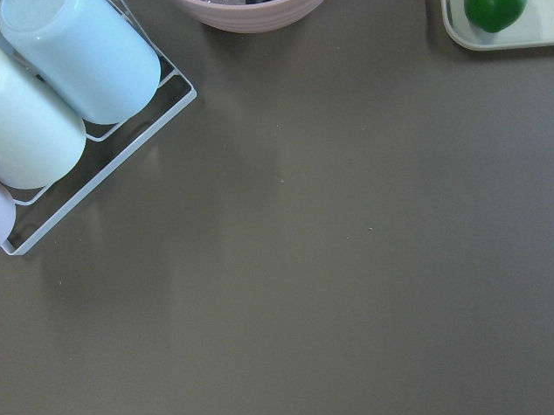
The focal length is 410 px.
Prompt: For this image, determine the depth of the surface at [515, 103]. I need it in cm. Round it.
Response: 37

Prompt: More than 83 cm between the camera and the surface at [440, 86]? (Y/N)
Response: N.

Prompt: Give the 3D distance separating the surface at [360, 68] and the surface at [330, 47]. I need it in cm. Round it.
Response: 3

Prompt: If I'm looking through this camera, how far away is the surface at [360, 68]? I need it in cm. Round it.
Response: 38

Prompt: Checking: how far is the surface at [518, 181] from the surface at [515, 103]? I need it in cm. Round it.
Response: 7

